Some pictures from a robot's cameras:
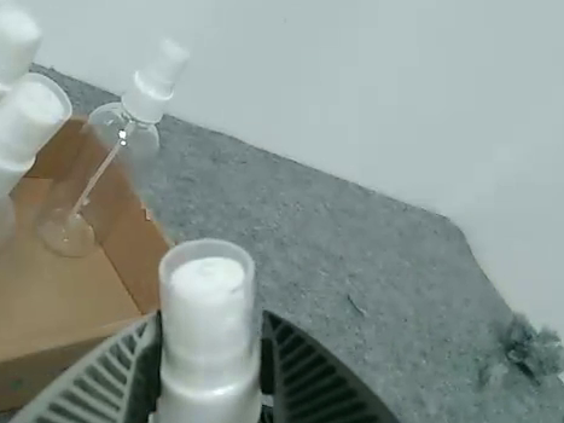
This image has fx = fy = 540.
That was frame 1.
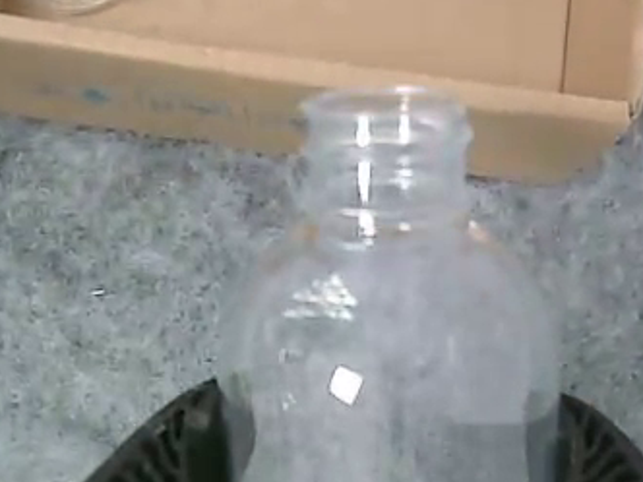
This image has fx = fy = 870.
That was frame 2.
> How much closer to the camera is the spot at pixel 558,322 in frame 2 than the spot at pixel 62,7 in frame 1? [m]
0.287
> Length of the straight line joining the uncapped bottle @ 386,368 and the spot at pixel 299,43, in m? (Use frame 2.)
0.128
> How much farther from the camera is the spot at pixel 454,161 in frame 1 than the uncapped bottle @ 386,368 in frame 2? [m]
0.696
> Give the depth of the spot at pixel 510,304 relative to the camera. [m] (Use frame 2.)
0.119
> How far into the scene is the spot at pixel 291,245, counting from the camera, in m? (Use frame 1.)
0.548
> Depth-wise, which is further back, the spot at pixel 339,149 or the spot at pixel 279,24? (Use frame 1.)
spot at pixel 339,149
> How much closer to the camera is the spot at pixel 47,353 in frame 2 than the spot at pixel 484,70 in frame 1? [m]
0.493
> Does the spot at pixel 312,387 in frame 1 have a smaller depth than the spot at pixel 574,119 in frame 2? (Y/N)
Y
